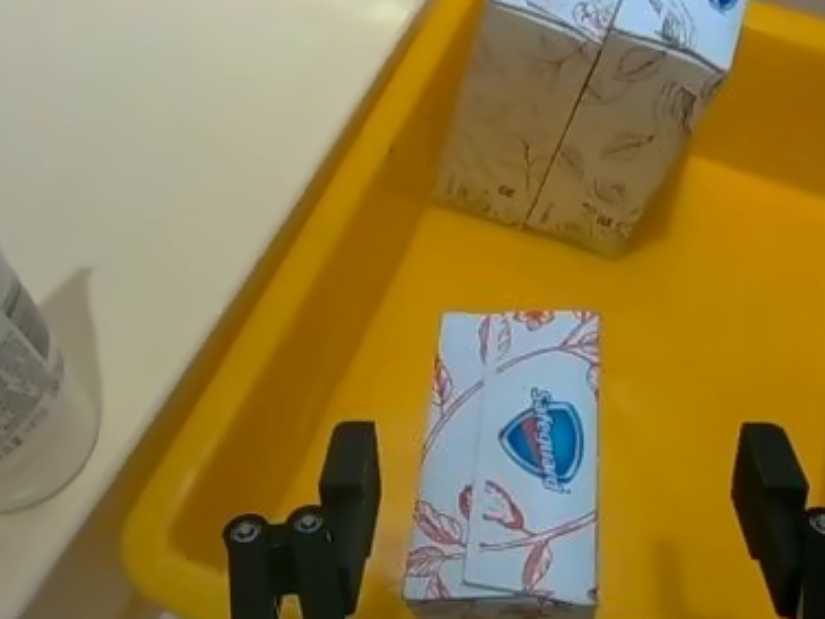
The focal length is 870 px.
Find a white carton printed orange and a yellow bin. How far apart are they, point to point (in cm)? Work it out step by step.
White carton printed orange: pixel (505, 536), depth ≈ 15.7 cm
Yellow bin: pixel (793, 288), depth ≈ 31.9 cm
Difference across the image ≈ 11.5 cm
Depth difference = 31.9 - 15.7 = 16.2 cm
Distance = √(difference across the image² + depth difference²) = √(11.5² + 16.2²) = 19.9 cm
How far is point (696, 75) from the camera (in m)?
0.238
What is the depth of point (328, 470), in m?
0.160
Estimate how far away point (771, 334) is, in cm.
30.8
